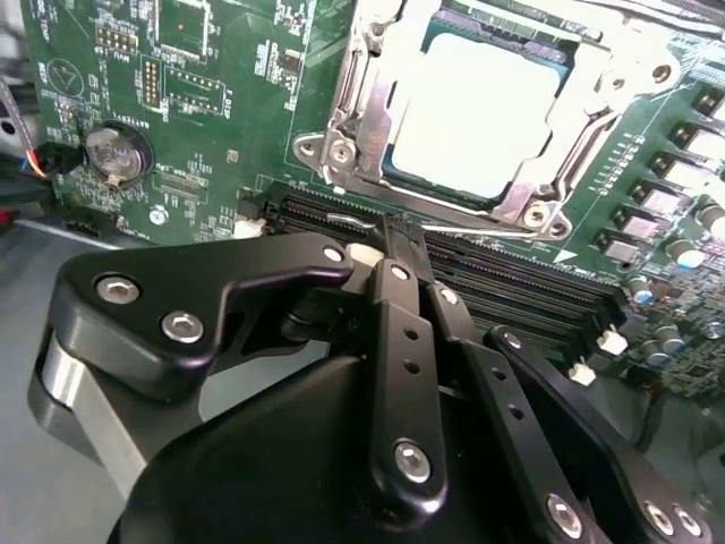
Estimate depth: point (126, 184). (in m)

I'd estimate 0.165 m.

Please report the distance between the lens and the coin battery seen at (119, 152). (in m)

Depth: 0.158 m.

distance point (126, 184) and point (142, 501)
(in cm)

About 14.2 cm.

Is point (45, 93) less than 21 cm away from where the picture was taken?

Yes.

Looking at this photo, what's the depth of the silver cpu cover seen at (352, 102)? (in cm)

It's 13.8 cm away.

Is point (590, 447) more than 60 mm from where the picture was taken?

Yes.

